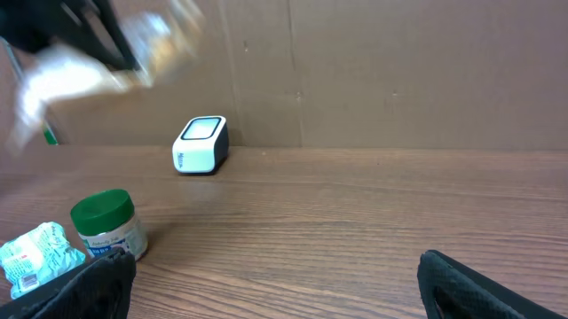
Straight-line range from the fingertips to the teal packet: 435 mm.
